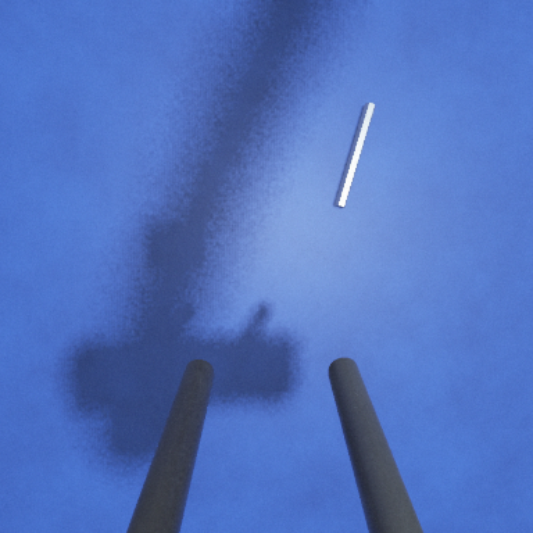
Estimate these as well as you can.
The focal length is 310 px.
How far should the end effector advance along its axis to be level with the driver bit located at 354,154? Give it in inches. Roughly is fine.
5 inches
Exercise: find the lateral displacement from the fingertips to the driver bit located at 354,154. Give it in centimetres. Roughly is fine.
right by 6 centimetres
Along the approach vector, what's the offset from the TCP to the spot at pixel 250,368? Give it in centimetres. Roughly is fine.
10 centimetres
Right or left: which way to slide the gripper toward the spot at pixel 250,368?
left
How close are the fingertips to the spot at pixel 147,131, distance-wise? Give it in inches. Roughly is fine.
7 inches
